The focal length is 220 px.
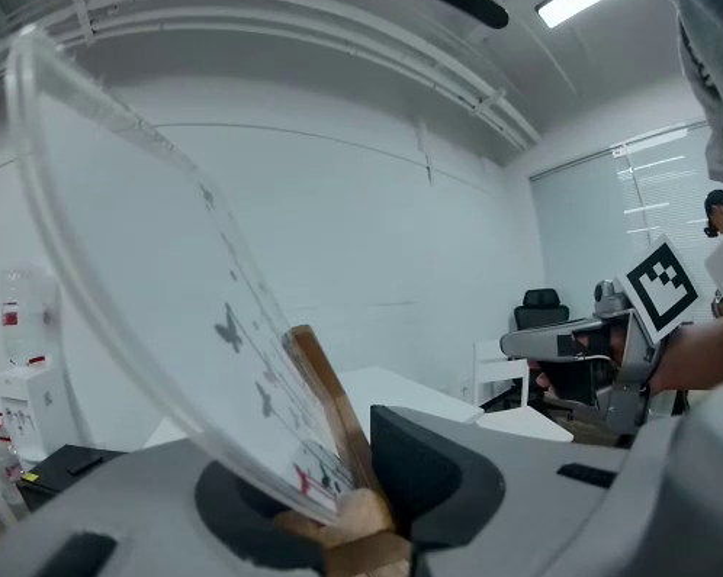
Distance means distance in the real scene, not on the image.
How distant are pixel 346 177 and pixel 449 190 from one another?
97.6cm

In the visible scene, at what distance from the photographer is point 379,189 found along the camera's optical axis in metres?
1.438

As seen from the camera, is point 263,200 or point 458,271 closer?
point 263,200

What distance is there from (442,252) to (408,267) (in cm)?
36.6

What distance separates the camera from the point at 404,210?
59.52 inches

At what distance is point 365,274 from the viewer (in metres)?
1.321

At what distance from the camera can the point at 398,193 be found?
1509mm

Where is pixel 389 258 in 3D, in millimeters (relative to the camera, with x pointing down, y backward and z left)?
(-194, -1413, -184)

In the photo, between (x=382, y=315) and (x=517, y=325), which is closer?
(x=382, y=315)

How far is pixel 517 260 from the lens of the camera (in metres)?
2.229

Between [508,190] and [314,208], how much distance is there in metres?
2.432

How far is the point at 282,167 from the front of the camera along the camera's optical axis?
1149 mm

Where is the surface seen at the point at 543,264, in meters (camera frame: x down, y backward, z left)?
(-0.281, -2.029, -1.978)

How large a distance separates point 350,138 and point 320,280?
41.05 inches

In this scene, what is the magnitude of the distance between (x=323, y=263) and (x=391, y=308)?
51.4cm

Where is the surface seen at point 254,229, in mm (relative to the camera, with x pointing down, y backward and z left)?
(-314, -1054, 553)

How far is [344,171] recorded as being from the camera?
133.1 centimetres

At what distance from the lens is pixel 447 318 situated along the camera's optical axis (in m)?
1.607

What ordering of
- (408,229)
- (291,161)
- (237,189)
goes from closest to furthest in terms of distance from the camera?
(237,189) → (291,161) → (408,229)

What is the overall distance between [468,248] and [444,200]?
1.480 feet

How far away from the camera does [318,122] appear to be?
4.212 feet

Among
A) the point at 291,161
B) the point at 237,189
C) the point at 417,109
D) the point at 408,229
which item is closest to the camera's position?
the point at 237,189

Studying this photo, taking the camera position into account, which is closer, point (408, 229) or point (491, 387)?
point (408, 229)
